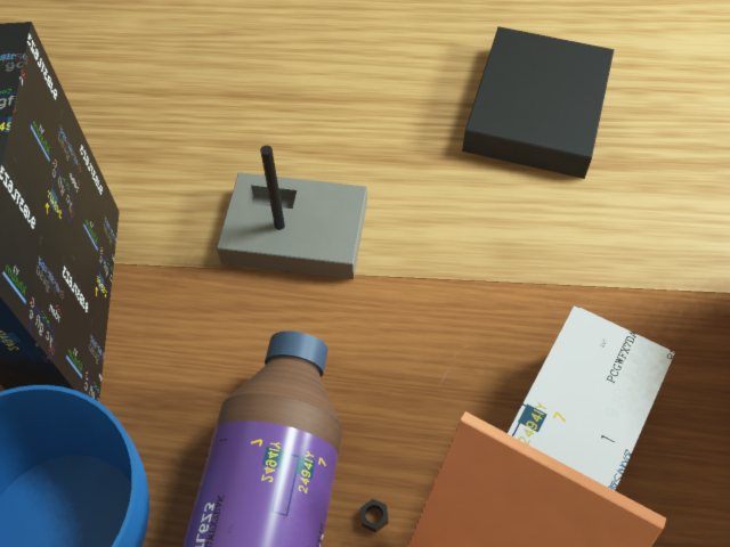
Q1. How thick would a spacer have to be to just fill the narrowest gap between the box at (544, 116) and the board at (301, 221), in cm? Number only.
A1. 7

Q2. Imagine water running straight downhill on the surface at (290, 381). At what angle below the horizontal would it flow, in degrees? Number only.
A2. 34

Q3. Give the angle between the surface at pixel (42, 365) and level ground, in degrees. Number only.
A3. 90

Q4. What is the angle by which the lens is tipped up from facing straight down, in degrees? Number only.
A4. 31

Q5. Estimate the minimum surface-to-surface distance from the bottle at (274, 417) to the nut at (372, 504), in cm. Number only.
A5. 2

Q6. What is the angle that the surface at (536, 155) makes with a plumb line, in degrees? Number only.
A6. 0

